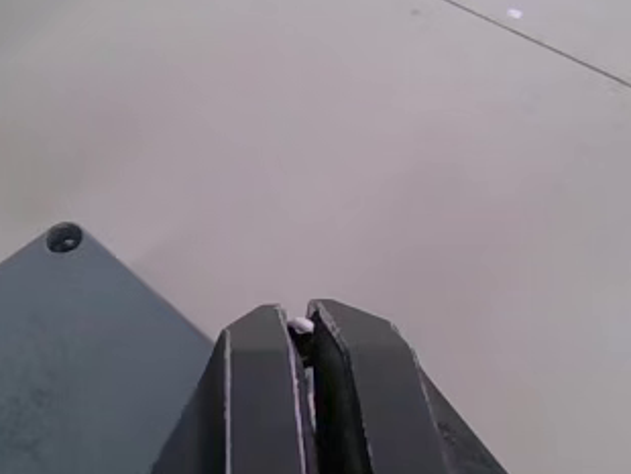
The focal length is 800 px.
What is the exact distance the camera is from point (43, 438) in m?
0.124

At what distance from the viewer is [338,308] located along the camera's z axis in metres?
0.091

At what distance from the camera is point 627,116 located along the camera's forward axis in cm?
24.2

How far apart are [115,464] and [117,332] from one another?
25 millimetres

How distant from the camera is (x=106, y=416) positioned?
12.6 cm

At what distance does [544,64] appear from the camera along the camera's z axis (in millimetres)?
261

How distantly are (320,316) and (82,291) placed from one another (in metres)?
0.069

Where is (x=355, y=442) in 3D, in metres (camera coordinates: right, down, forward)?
(0.003, 0.018, 0.069)

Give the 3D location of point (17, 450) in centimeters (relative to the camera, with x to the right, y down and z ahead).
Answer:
(-4.8, 3.4, 12.3)

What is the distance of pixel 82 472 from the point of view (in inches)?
4.73

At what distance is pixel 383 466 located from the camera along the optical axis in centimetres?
6.5

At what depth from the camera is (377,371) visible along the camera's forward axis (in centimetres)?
7.6

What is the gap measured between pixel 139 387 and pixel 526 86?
0.171 metres

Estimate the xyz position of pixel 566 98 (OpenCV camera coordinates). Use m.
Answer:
(0.075, -0.041, 0.249)

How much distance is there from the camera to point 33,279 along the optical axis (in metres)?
0.144
